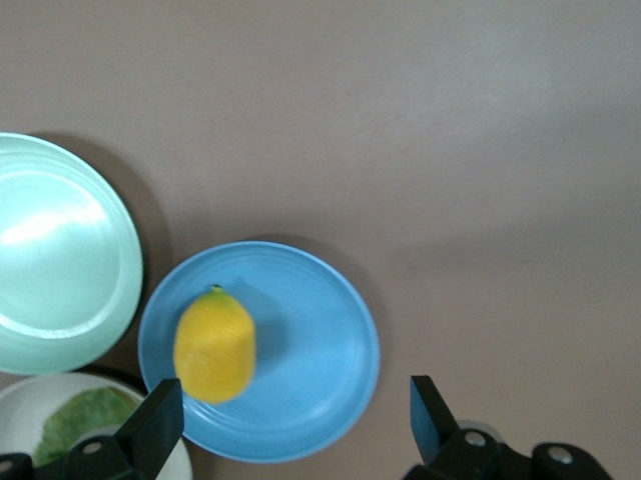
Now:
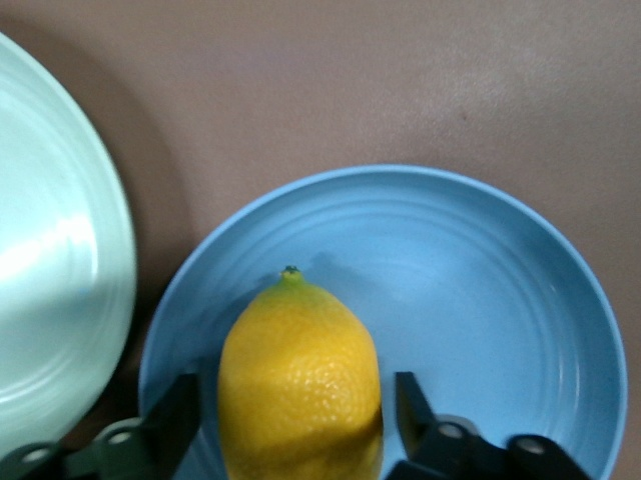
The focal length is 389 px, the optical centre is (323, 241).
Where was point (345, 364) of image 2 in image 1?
[234, 332]
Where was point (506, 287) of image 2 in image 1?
[331, 302]
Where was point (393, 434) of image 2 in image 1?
[271, 372]
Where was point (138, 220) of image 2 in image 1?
[145, 249]
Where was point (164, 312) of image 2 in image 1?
[155, 299]
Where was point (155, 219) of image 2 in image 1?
[154, 249]
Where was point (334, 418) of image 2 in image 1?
[225, 354]
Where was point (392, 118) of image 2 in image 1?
[280, 209]
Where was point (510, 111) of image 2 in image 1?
[343, 211]
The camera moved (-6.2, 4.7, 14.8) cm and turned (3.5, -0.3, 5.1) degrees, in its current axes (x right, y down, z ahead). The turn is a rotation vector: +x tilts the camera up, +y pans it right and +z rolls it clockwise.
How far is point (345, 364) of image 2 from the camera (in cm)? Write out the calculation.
In image 1: (234, 332)
Lens distortion: small
With the camera's turn undone = (234, 332) rotated by (-3.5, 0.3, -5.1) degrees = (244, 365)
Disparity in x = 244 − 345 = -101 px
Pixels from centre = 244 − 323 = -79 px
Depth = (focal length × move right − pixels from centre × move ahead) / disparity = (389 × (-6.2) − (-79) × 14.8) / (-101) = (-2411.8 − (-1169.2)) / (-101) = -1242.6 / (-101) = 12.3 cm
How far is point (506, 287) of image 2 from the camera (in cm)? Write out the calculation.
In image 1: (331, 302)
Lens distortion: small
With the camera's turn undone = (331, 302) rotated by (-3.5, 0.3, -5.1) degrees = (340, 326)
Disparity in x = 340 − 506 = -166 px
Pixels from centre = 340 − 323 = 17 px
Depth = (focal length × move right − pixels from centre × move ahead) / disparity = (389 × (-6.2) − 17 × 14.8) / (-166) = (-2411.8 − 251.6) / (-166) = -2663.4 / (-166) = 16.0 cm
